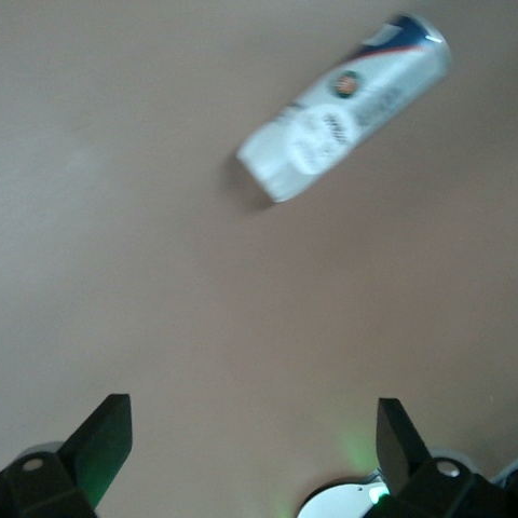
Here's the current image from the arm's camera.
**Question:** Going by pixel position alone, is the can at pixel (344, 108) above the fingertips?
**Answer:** yes

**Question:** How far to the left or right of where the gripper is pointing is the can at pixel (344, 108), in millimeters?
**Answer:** 69 to the right

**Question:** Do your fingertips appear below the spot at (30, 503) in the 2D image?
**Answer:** no

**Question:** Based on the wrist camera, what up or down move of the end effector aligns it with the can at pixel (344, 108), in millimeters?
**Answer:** 188 up

